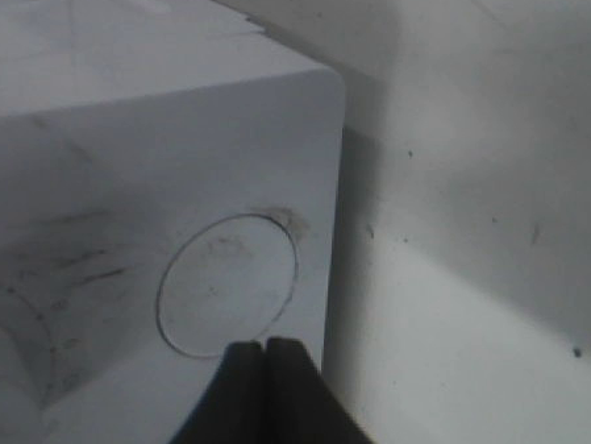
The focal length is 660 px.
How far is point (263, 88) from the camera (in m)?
0.13
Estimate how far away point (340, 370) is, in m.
0.20
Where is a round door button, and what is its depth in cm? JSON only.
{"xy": [228, 286], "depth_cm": 14.5}
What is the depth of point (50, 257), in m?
0.12
